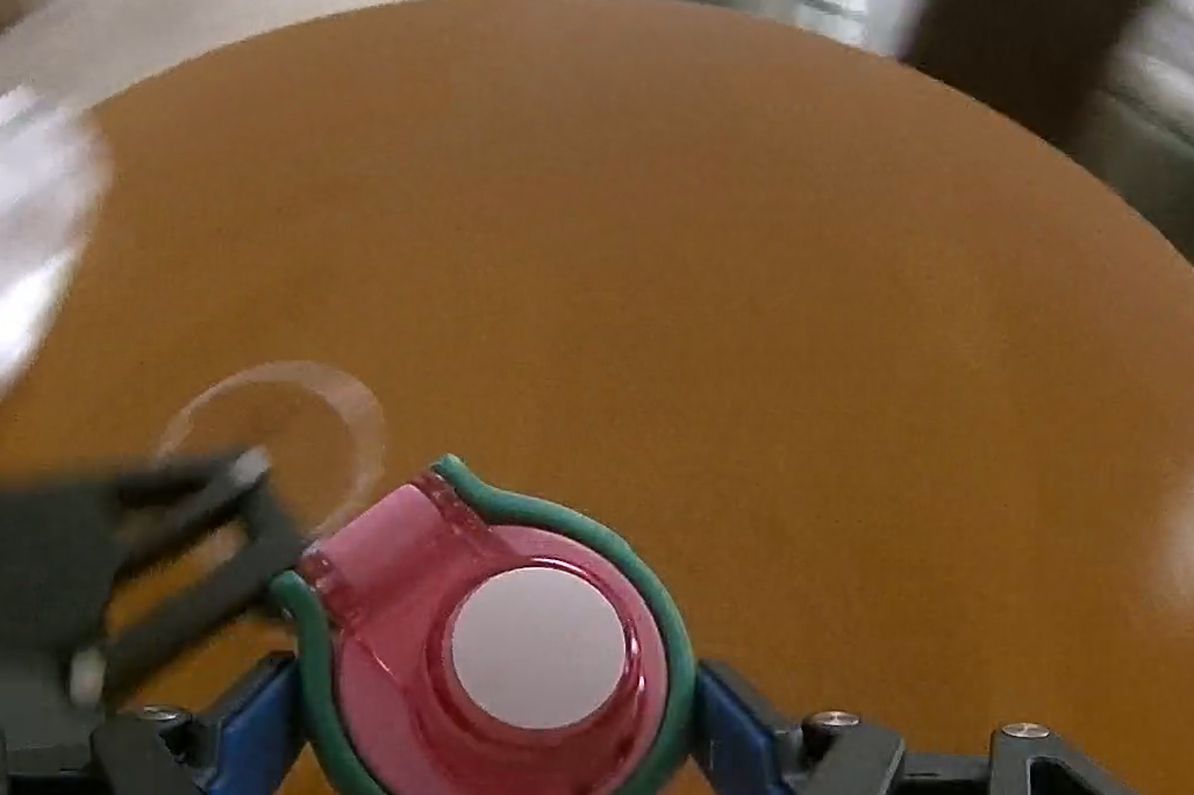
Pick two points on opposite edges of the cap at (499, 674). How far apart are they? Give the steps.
Physical size ≈ 5.8 cm
Opposite edges: (338, 791), (648, 567)
Size in pixels = √((648 - 338)² + (791 - 567)²) = 382 px
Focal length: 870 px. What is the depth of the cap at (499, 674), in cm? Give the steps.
Depth = focal length · physical size / size in pixels = 870 · 5.8 / 382 = 13.2 cm
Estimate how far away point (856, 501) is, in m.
0.385
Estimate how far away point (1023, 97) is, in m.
1.030
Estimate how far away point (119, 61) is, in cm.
193.6
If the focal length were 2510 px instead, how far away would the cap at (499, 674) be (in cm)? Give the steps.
Depth = focal length · physical size / size in pixels = 2510 · 5.8 / 382 = 38.1 cm
